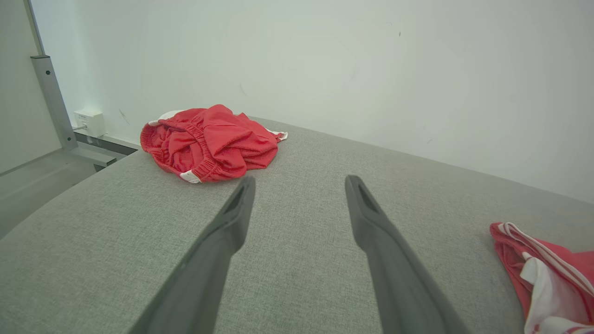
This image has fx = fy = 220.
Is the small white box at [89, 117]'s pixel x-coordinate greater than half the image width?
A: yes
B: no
B: no
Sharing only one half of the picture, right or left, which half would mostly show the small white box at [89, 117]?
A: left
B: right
A: left
